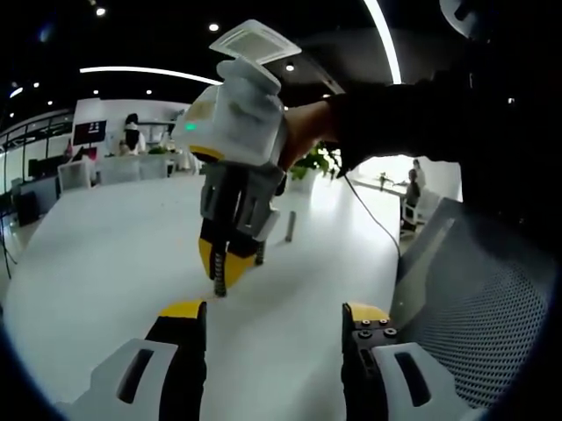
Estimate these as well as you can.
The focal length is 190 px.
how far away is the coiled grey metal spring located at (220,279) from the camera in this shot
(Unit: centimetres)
18.4 centimetres

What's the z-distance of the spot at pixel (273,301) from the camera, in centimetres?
20.3 centimetres

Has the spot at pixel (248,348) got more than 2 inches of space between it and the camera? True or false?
true

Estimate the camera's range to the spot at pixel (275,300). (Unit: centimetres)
20.4 centimetres

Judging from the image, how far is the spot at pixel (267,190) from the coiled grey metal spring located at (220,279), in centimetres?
10.7 centimetres

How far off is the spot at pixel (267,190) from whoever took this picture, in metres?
0.155 metres

